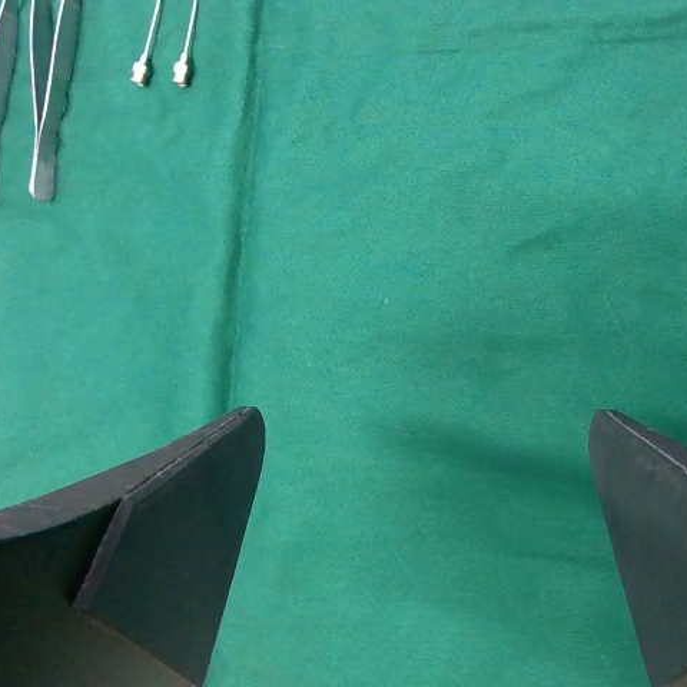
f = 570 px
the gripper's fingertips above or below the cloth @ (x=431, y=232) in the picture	below
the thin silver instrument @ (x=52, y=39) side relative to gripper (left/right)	left
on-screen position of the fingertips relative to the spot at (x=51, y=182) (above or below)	below
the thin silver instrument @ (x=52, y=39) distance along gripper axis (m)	0.20
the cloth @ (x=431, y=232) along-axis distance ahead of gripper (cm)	9
